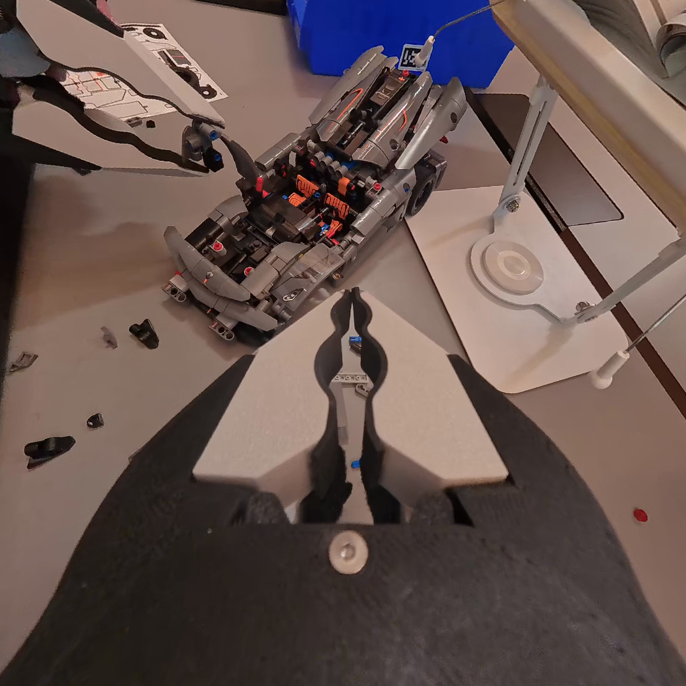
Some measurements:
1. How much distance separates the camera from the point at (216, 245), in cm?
Looks like 24.0 cm.
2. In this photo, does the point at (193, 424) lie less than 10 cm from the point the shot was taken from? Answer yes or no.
Yes
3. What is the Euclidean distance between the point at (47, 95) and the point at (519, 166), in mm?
About 349 mm apart.
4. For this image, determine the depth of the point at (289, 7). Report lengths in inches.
I'd say 16.3 in.
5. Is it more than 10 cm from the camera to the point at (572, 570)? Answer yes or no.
No
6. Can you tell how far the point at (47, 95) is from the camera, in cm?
Roughly 18.0 cm from the viewpoint.
